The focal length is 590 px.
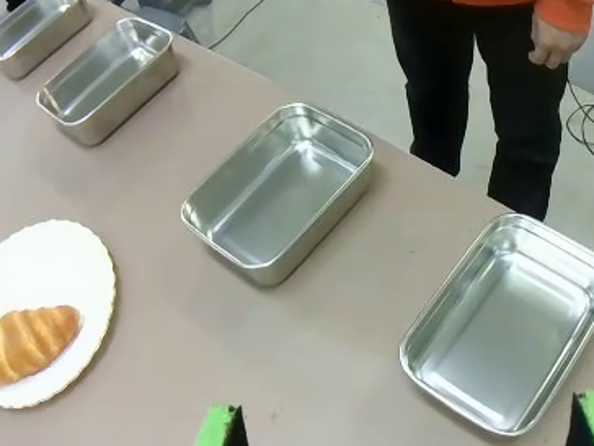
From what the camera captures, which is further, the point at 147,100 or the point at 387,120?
the point at 387,120

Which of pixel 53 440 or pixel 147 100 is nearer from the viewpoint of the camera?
pixel 53 440

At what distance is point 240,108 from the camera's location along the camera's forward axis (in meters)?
0.713

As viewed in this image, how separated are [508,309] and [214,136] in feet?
1.280

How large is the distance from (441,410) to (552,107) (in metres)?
0.776

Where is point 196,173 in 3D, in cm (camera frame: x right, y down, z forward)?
(-11.5, -5.6, 66.9)

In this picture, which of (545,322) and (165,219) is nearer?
(545,322)

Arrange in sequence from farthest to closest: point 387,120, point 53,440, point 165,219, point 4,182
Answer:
point 387,120, point 4,182, point 165,219, point 53,440

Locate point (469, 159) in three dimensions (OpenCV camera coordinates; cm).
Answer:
(50.1, -19.0, 167.2)

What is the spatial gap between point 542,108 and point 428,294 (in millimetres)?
660

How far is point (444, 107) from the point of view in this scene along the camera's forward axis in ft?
3.768

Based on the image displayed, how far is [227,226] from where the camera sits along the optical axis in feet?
2.038

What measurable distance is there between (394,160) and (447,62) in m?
0.505

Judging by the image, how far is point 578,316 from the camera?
48.5 centimetres

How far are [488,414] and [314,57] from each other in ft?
5.815

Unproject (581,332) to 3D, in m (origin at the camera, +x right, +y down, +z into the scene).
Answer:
(0.247, 0.095, 0.466)

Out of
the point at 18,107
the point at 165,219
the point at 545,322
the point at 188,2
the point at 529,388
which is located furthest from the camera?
the point at 188,2

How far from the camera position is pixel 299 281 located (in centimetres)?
56.6

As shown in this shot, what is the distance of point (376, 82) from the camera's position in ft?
6.322

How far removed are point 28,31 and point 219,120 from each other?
49.5 centimetres

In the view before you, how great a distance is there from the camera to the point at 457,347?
49.5 centimetres

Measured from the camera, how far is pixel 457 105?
1.165 meters

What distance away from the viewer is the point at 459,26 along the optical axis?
0.955 m
